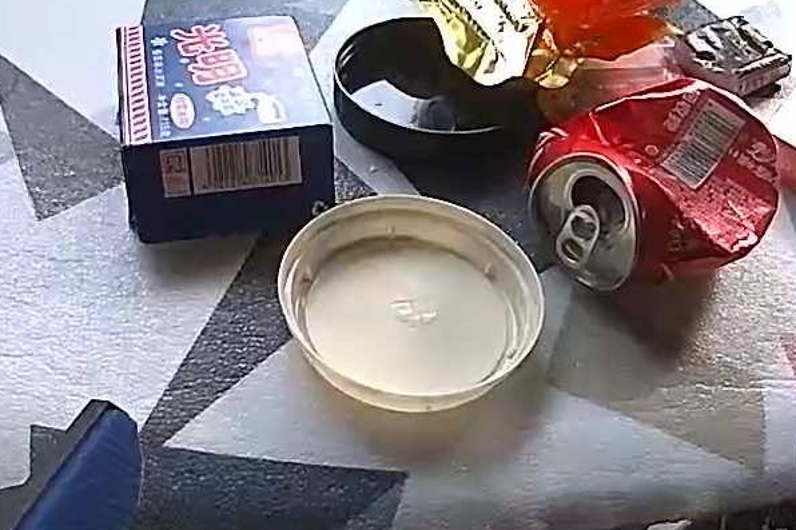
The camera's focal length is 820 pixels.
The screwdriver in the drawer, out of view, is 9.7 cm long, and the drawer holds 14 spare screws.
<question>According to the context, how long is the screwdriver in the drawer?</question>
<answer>The screwdriver in the drawer is 9.7 cm long.</answer>
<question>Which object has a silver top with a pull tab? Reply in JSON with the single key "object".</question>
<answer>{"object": "drink can"}</answer>
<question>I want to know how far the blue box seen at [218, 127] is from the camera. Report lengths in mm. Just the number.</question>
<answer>287</answer>
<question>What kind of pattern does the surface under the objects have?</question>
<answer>The surface has a geometric pattern of angular shapes in white and grey tones.</answer>
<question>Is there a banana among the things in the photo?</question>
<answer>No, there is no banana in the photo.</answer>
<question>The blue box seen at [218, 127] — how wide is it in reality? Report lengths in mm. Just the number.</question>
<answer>76</answer>
